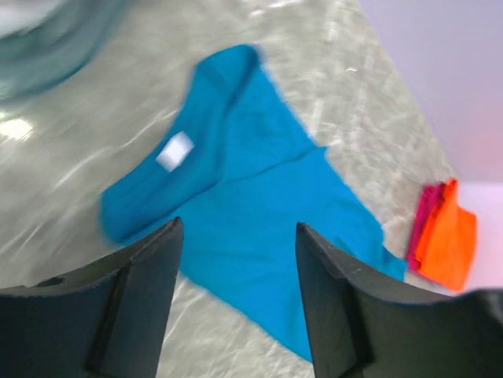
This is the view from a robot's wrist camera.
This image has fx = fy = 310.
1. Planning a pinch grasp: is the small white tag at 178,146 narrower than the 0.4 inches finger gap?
No
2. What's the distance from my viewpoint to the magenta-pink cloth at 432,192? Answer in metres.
0.659 metres
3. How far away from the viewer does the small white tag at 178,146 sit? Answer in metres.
0.282 metres
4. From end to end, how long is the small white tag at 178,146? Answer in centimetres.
3.6 centimetres
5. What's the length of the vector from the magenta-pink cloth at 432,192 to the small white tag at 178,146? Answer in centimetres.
59.6 centimetres
